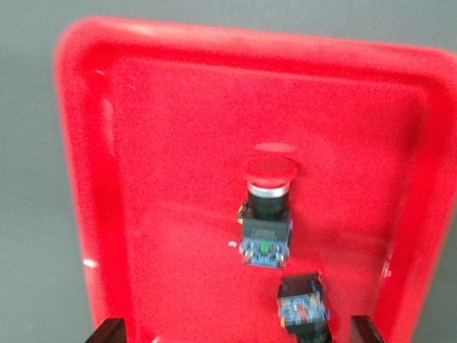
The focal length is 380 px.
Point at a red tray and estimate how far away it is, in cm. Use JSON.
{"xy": [167, 104], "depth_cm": 27.4}
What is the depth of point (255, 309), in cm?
34.2
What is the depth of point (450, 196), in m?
0.24
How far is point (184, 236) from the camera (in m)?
0.32
